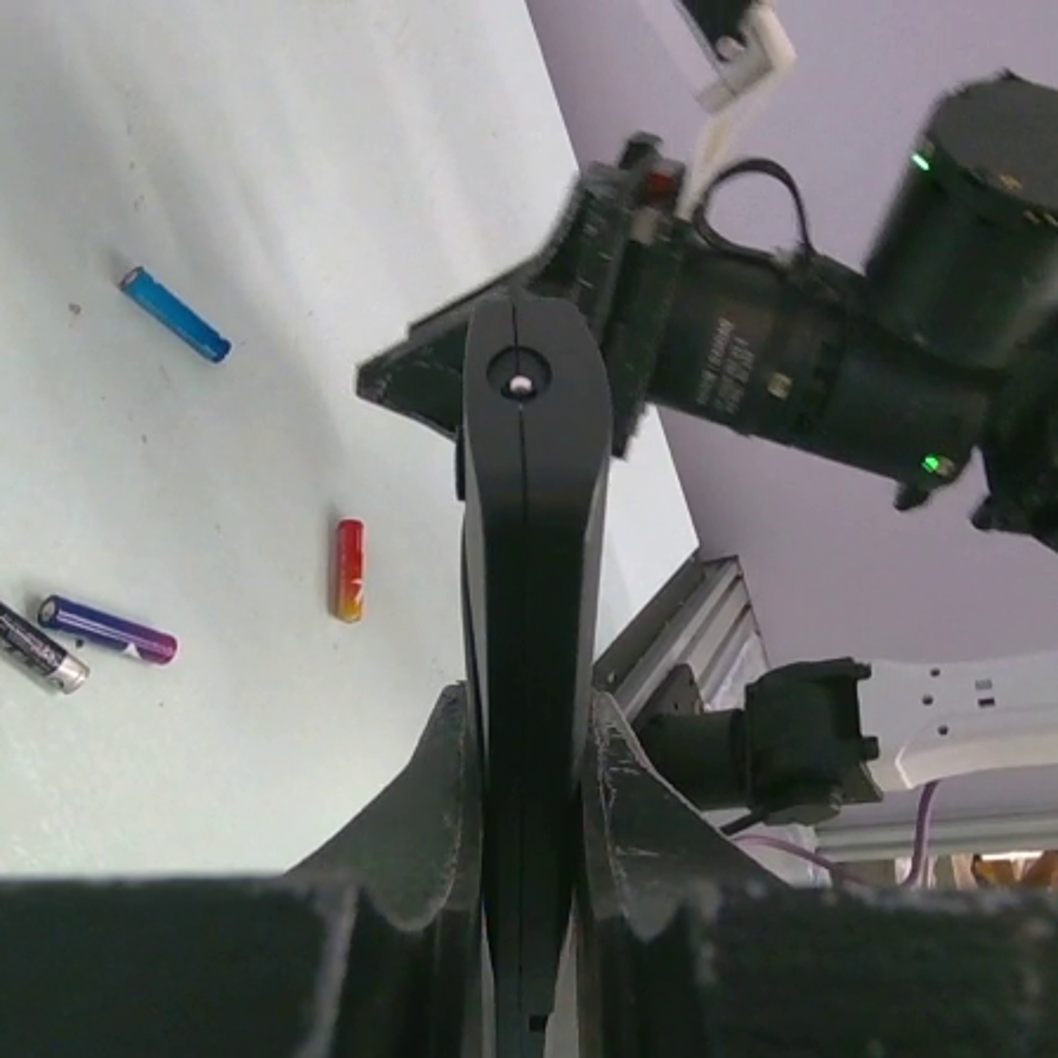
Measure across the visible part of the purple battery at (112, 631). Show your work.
Physical size ≈ 4.4 cm
Endpoints: (42, 608), (176, 653)
Size in the image = √((176 - 42)² + (653 - 608)²) = 141 px
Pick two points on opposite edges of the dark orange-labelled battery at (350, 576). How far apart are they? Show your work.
Physical size ≈ 4.3 cm
Endpoints: (350, 520), (350, 622)
Size in the image = 622 - 520 = 102 px
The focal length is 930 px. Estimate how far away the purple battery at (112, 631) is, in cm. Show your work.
Distance from the camera = focal length × physical size / size in the image = 930 × 4.4 / 141 = 29.0 cm
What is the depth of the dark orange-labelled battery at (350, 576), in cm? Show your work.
Distance from the camera = focal length × physical size / size in the image = 930 × 4.3 / 102 = 39.2 cm
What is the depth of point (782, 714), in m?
0.541
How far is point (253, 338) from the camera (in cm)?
37.4
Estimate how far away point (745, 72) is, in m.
0.259
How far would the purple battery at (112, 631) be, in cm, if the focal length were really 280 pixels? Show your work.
Distance from the camera = focal length × physical size / size in the image = 280 × 4.4 / 141 = 8.7 cm
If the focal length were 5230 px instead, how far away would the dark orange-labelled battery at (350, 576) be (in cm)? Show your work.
Distance from the camera = focal length × physical size / size in the image = 5230 × 4.3 / 102 = 220.5 cm
